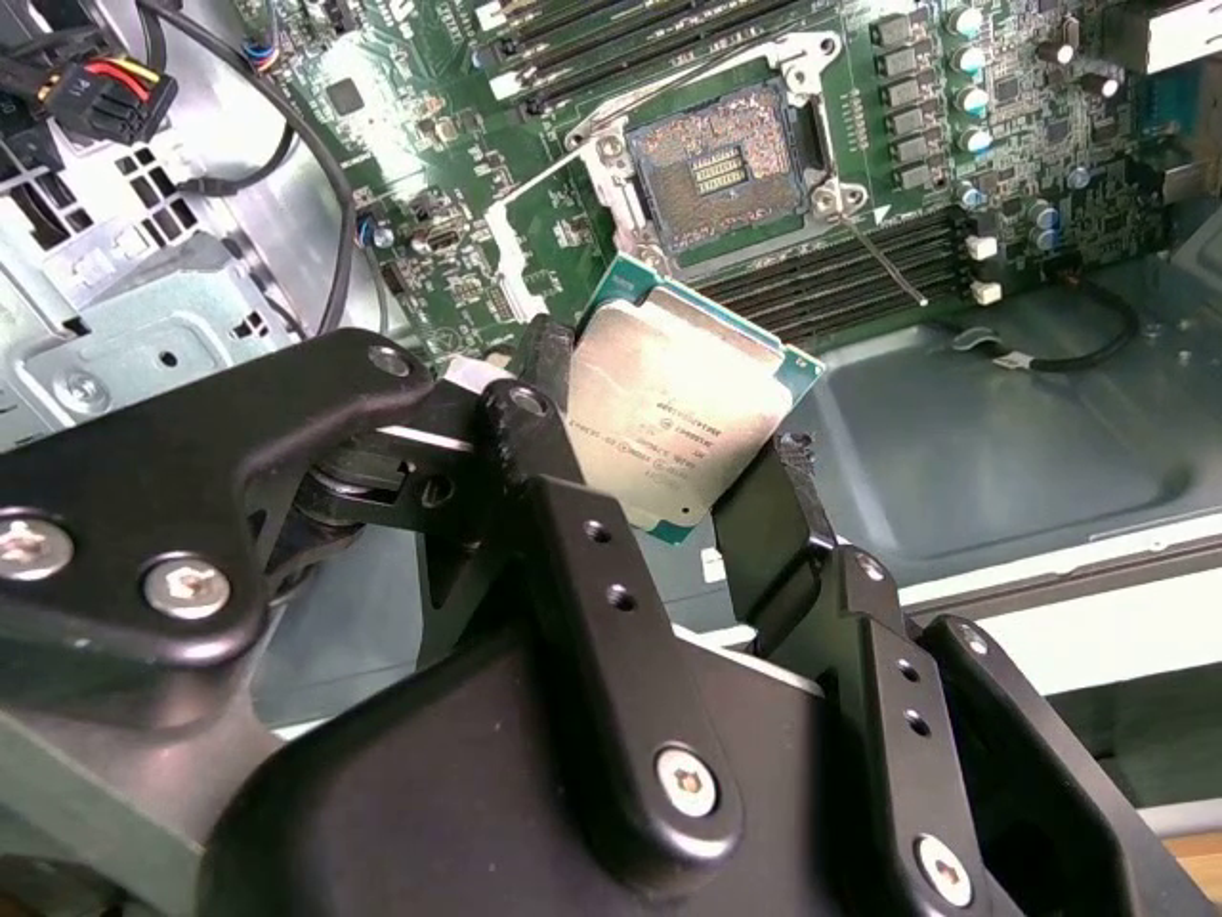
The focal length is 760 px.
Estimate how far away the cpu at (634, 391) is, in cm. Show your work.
True span ~ 4.1 cm
Edges: (571, 355), (752, 457)
Span in the image = sqrt((752 - 571)**2 + (457 - 355)**2) = 208 px
Distance = focal length * true span / span in the image = 760 * 4.1 / 208 = 15.0 cm
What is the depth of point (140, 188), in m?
0.281
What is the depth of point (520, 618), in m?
0.084
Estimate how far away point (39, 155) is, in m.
0.210
